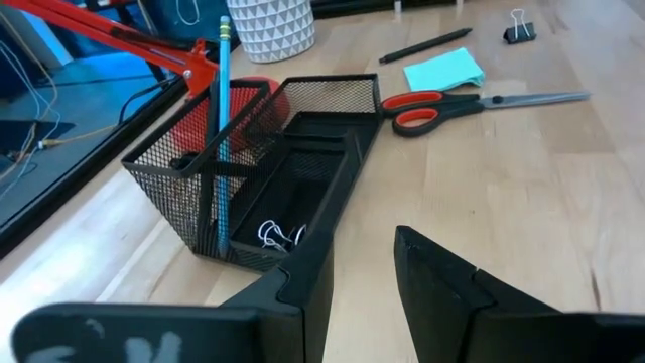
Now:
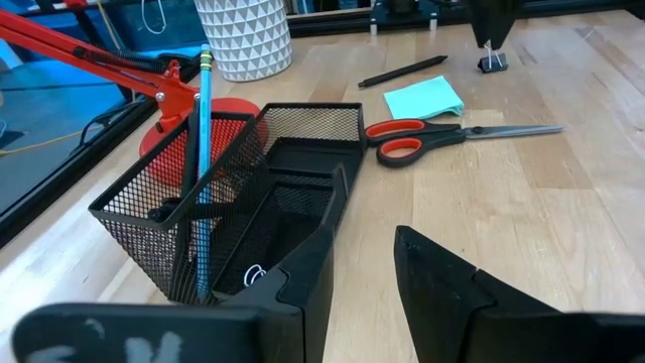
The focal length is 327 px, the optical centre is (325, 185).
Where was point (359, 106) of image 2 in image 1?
[374, 76]
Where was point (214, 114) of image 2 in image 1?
[232, 82]
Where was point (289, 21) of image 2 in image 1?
[313, 2]
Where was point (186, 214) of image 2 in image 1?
[206, 166]
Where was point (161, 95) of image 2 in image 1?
[188, 72]
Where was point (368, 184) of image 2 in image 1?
[382, 152]
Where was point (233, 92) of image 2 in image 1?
[258, 72]
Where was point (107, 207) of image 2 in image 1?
[137, 161]
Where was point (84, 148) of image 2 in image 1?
[122, 126]
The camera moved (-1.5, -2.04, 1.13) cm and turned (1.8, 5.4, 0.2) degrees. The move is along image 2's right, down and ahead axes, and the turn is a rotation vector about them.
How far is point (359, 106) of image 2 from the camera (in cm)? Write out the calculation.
In image 1: (374, 76)
Lens distortion: small
Corrected for the turn = (374, 76) rotated by (-1.8, -5.4, -0.2) degrees = (342, 88)
Parallax in y = 88 - 106 = -18 px
Pixels from centre = 88 - 185 = -97 px
Depth = (focal length * move down - pixels from centre * move ahead) / parallax = (327 * (-2.04) - (-97) * 1.13) / (-18) = (-667.08 - (-109.61)) / (-18) = -557.47 / (-18) = 31.0 cm
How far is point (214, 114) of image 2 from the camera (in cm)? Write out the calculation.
In image 1: (232, 82)
Lens distortion: small
Corrected for the turn = (232, 82) rotated by (-1.8, -5.4, -0.2) degrees = (198, 90)
Parallax in y = 90 - 114 = -24 px
Pixels from centre = 90 - 185 = -95 px
Depth = (focal length * move down - pixels from centre * move ahead) / parallax = (327 * (-2.04) - (-95) * 1.13) / (-24) = (-667.08 - (-107.35)) / (-24) = -559.73 / (-24) = 23.3 cm
